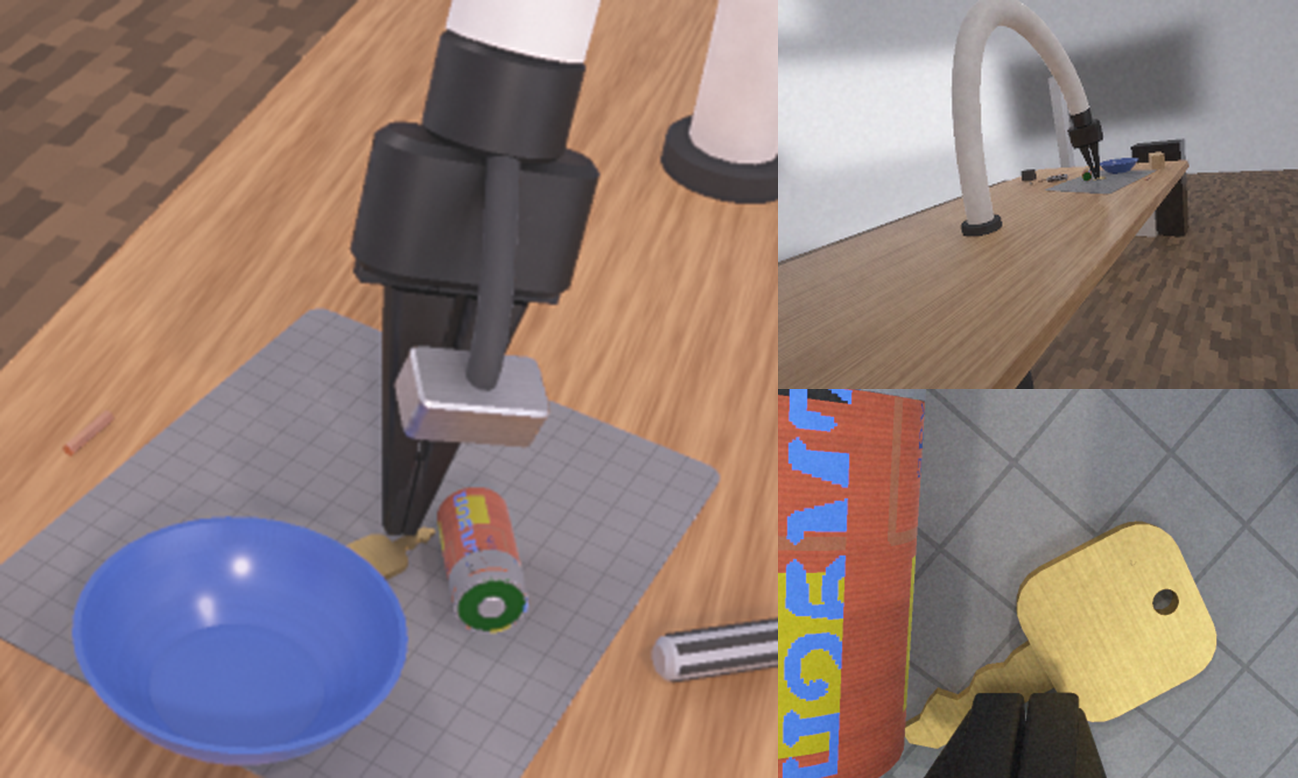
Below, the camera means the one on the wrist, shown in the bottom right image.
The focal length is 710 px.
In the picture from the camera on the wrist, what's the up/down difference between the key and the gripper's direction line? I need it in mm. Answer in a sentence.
Go 11mm up.
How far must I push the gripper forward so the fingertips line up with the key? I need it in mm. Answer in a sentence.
It's 7mm.
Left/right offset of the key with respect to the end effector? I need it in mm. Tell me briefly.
Best guess: 9mm right.
